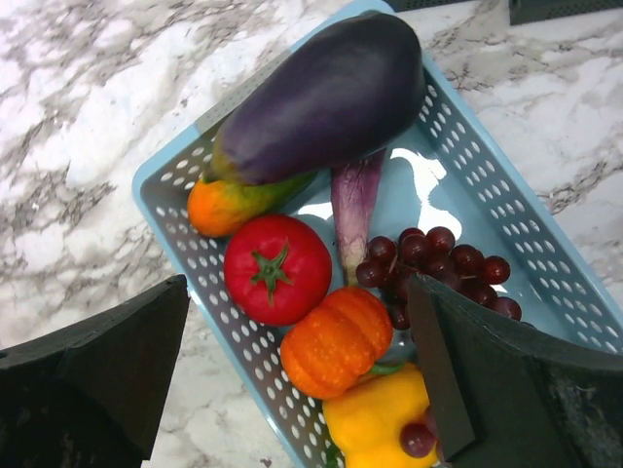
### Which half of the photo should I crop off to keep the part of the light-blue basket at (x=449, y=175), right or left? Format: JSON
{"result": "left"}

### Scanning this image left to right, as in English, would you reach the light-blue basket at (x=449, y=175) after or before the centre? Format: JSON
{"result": "after"}

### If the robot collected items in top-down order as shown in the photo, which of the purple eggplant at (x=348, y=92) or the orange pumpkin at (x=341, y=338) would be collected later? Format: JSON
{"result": "the orange pumpkin"}

